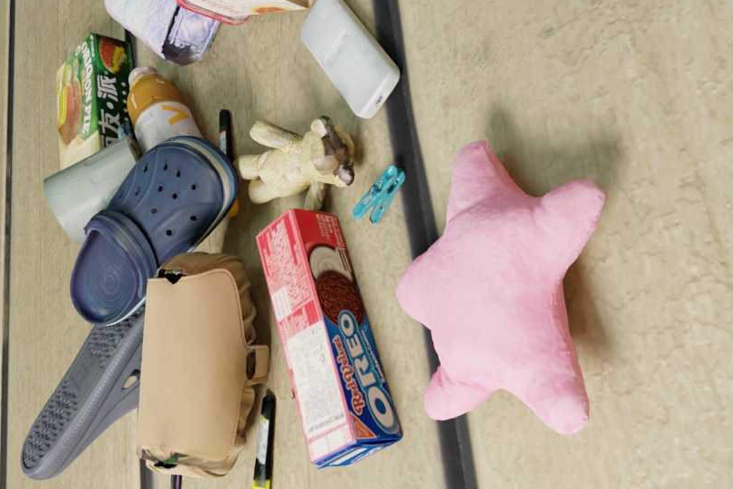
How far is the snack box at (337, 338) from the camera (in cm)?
69.6
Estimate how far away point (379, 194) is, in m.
0.68
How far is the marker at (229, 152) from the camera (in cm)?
88.6
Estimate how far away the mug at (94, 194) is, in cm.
93.1
